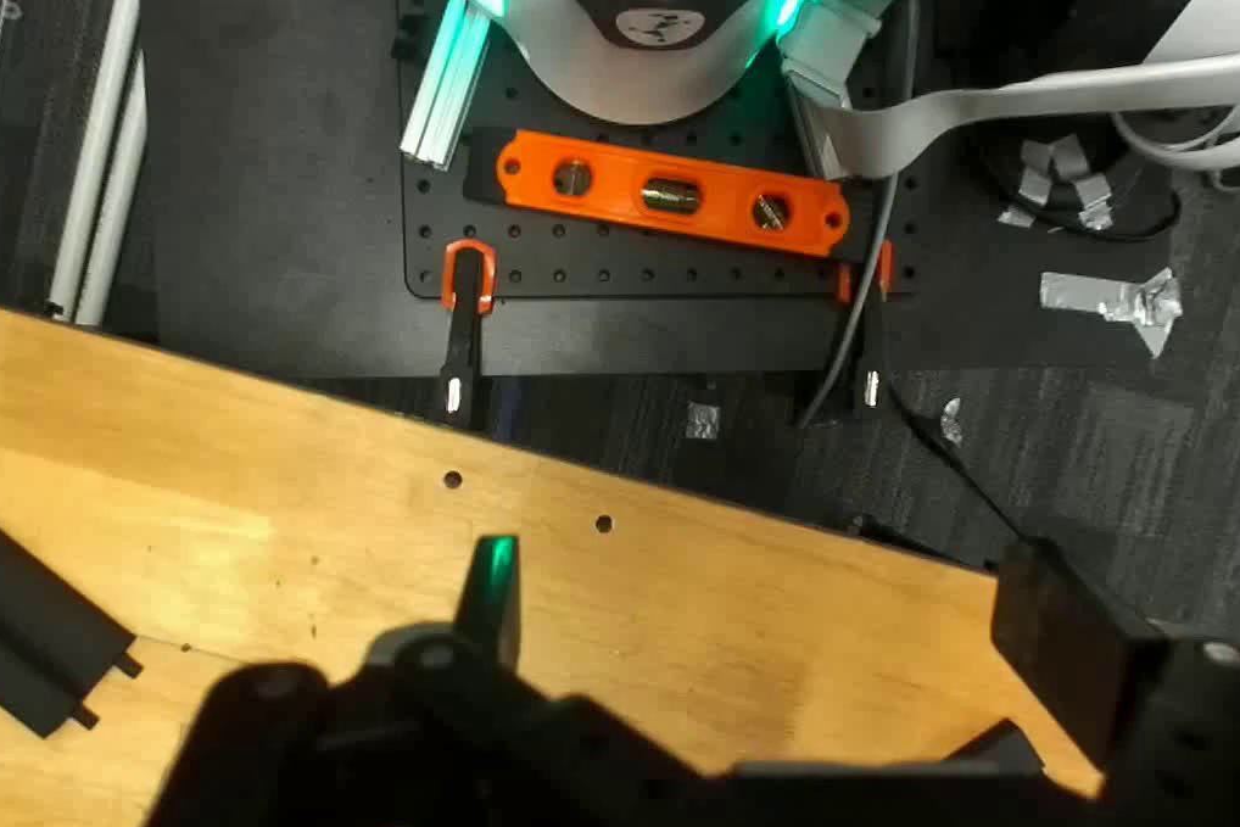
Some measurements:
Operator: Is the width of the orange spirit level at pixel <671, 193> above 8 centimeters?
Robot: No
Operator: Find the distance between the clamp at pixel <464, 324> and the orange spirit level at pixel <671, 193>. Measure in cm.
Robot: The distance from the clamp at pixel <464, 324> to the orange spirit level at pixel <671, 193> is 13.7 centimeters.
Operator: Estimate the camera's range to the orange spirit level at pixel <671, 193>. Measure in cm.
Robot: The estimated depth of the orange spirit level at pixel <671, 193> from the camera is 50.0 centimeters.
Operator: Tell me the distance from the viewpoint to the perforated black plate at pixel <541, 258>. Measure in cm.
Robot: The perforated black plate at pixel <541, 258> appears at a camera distance of 52.0 centimeters.
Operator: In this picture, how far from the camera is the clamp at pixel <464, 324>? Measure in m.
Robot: The range from the camera to the clamp at pixel <464, 324> is 0.501 meters.
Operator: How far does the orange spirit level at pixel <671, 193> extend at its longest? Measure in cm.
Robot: The physical length of the orange spirit level at pixel <671, 193> comes to roughly 22.9 centimeters.
